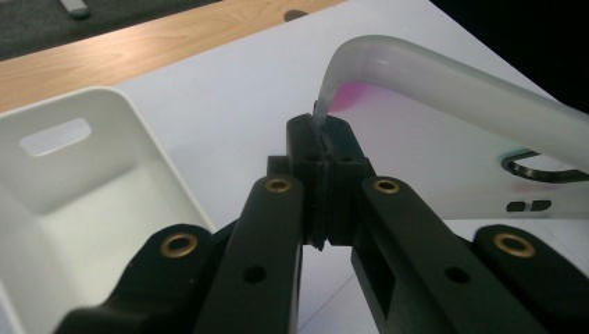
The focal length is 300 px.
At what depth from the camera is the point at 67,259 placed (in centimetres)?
22.7

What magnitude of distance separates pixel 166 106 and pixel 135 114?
0.12m

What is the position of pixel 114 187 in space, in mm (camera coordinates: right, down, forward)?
(-152, 17, 254)

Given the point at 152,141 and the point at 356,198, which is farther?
the point at 152,141

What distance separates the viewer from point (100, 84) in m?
0.33

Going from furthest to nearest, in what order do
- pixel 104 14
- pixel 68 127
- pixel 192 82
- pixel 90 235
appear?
pixel 104 14, pixel 192 82, pixel 68 127, pixel 90 235

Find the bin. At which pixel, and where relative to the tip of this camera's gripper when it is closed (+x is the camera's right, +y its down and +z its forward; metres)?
[89,181], offset (-0.172, 0.016, 0.137)

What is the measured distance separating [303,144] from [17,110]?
0.19 m

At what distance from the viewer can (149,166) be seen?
0.818 ft

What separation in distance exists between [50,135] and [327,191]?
295mm

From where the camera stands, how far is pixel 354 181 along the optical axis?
88 millimetres

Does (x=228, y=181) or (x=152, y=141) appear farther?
(x=228, y=181)

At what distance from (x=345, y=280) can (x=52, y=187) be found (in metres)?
0.25

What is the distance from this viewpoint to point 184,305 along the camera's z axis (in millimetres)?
50

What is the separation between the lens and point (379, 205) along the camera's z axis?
2.88 inches

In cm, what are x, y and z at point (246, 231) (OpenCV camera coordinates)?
(-1.0, 1.4, 6.5)

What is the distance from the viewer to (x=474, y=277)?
0.05 meters

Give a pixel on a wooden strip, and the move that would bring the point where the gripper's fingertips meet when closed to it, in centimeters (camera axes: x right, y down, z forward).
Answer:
[139, 53], offset (-19.5, -13.4, 25.9)

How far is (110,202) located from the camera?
25.2cm
